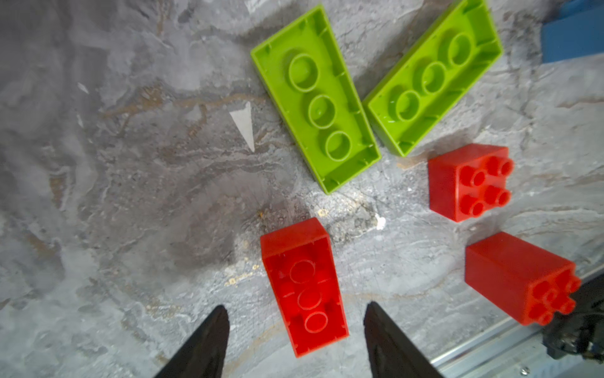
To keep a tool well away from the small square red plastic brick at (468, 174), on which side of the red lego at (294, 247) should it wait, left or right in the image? left
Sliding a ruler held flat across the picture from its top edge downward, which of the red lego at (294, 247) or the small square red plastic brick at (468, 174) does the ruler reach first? the small square red plastic brick
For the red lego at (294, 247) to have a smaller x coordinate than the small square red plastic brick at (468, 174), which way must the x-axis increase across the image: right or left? right
